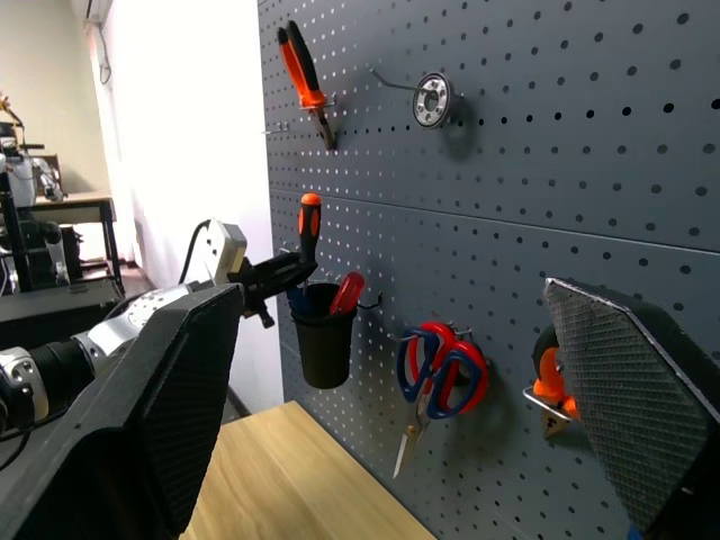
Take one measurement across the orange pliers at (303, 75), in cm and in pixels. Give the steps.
True size ≈ 15.7 cm
Endpoints: (286, 27), (330, 148)
Size in the image = sqrt((330 - 286)^2 + (148 - 27)^2) = 129 px
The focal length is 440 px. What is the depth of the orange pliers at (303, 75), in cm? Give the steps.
Depth = focal length * true size / size in the image = 440 * 15.7 / 129 = 53.6 cm
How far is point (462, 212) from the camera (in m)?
0.42
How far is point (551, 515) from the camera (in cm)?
39.5
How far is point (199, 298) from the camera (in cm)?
8.6
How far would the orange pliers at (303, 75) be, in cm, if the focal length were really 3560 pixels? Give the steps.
Depth = focal length * true size / size in the image = 3560 * 15.7 / 129 = 433.3 cm
